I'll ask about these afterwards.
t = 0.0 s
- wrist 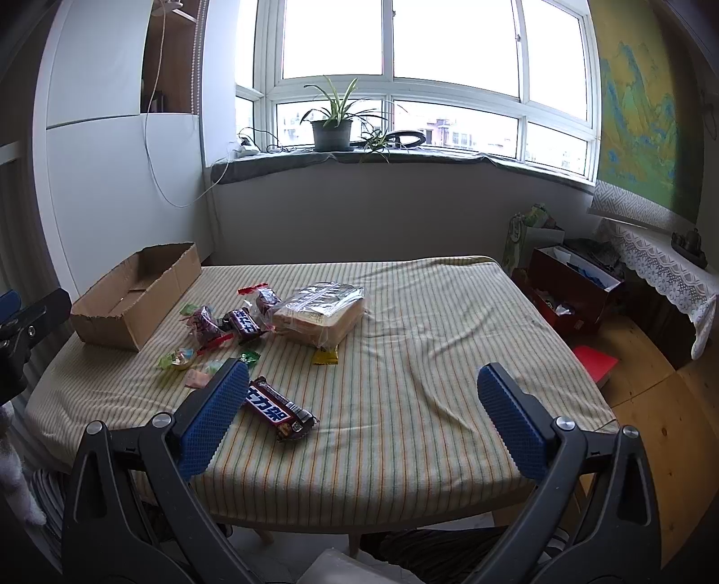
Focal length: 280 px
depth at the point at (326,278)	473 mm
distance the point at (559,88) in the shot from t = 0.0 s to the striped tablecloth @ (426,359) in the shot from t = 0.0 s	2118 mm
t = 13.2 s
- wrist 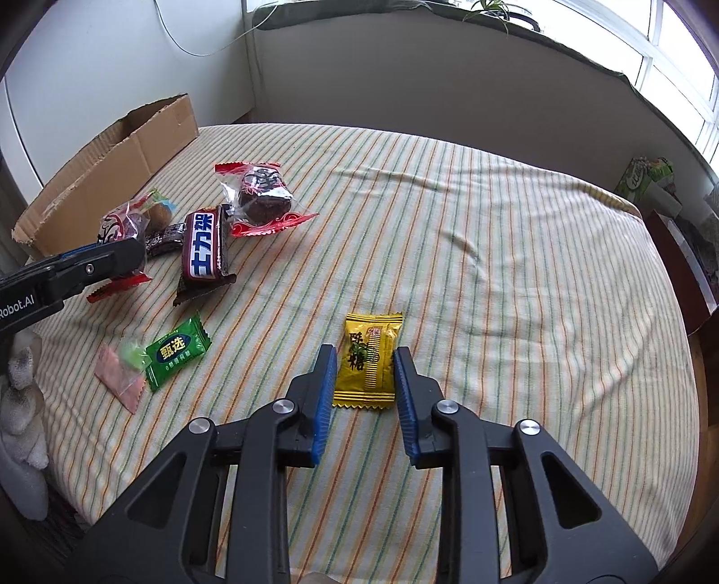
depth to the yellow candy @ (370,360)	119 mm
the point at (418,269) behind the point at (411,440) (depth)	92 mm
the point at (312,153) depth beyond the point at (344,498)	143 mm
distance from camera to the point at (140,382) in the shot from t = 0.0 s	239 mm
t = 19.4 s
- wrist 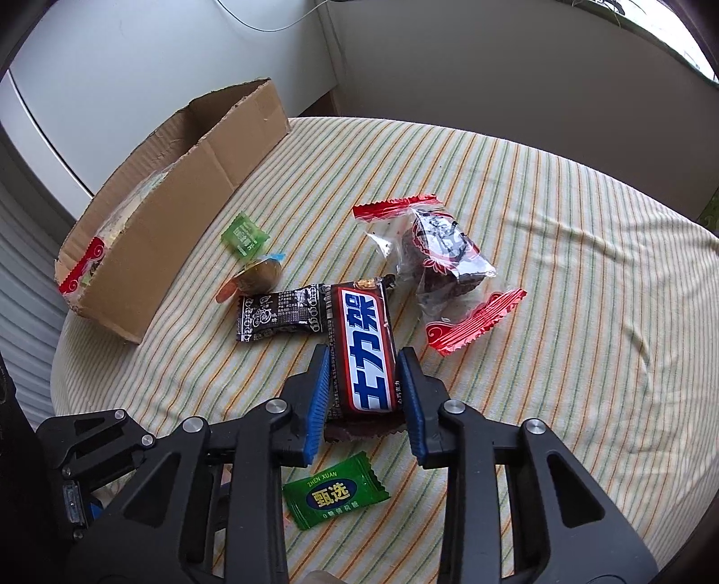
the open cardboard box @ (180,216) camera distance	164 mm
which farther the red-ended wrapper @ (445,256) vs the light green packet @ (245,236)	The light green packet
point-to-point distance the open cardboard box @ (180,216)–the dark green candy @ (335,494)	196 mm
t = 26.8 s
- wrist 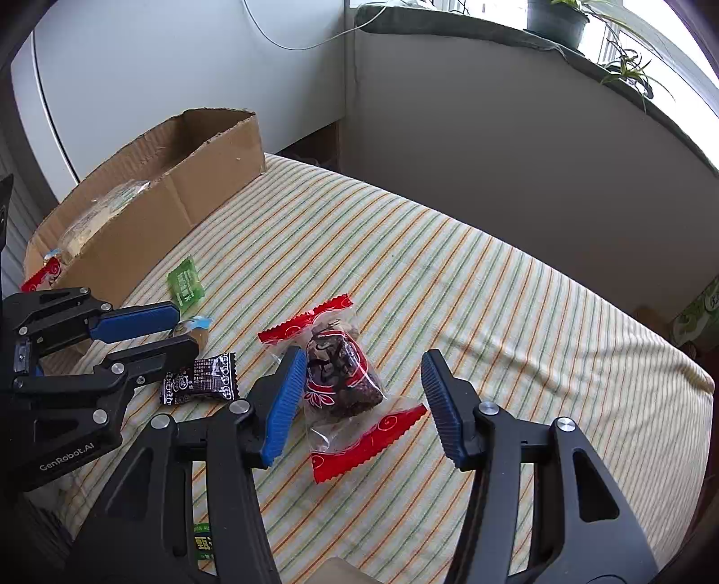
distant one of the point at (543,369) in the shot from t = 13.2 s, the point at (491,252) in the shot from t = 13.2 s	The point at (491,252) in the shot from t = 13.2 s
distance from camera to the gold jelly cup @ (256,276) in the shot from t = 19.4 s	141 mm
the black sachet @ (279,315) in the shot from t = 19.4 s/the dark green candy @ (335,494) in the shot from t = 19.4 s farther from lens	The black sachet
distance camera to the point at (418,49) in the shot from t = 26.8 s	413 mm
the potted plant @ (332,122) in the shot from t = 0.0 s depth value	802 mm
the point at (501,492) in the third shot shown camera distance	84 mm
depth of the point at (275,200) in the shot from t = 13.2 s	161 mm
